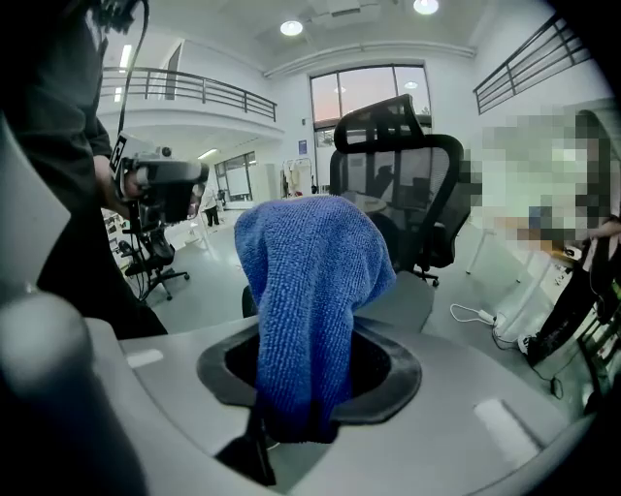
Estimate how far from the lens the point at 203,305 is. 1.16 m.
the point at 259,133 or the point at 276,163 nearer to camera The point at 259,133.
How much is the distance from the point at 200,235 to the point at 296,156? 3.63 m.
